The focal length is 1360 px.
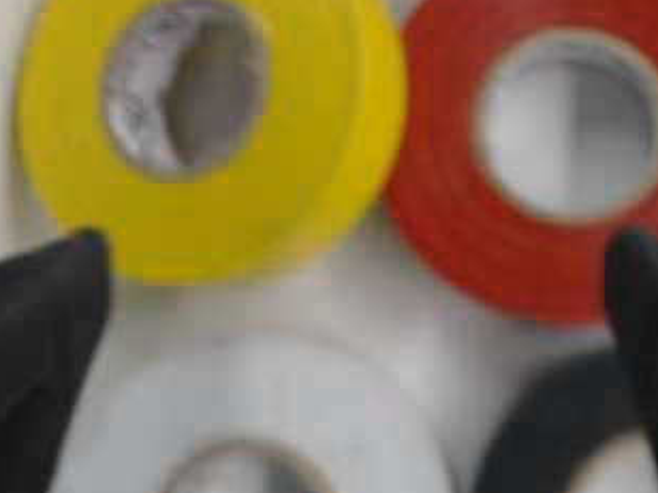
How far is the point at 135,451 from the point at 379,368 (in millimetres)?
48

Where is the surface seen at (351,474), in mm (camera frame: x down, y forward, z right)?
(42, 250, 4)

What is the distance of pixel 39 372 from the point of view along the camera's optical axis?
0.461ft

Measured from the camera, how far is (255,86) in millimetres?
247

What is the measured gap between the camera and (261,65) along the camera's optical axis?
9.27 inches

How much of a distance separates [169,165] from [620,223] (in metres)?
0.081

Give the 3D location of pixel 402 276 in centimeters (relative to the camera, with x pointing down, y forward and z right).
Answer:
(0.6, 26.6, 1.4)

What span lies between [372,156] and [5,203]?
0.080 metres

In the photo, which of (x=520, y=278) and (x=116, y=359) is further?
(x=116, y=359)

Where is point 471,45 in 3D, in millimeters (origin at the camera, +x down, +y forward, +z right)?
(-37, 247, 26)

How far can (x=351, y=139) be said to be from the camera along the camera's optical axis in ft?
0.749

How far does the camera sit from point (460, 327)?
0.264m

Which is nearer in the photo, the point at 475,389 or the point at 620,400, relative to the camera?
the point at 620,400

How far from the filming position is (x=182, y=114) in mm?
253

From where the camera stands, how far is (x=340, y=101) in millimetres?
229

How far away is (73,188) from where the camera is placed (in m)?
0.247

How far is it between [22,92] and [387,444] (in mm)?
94

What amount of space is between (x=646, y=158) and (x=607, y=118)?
0.011 meters

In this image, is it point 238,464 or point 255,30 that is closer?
point 255,30

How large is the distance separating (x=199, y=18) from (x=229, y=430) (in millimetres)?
75

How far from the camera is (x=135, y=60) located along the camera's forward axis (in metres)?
0.248
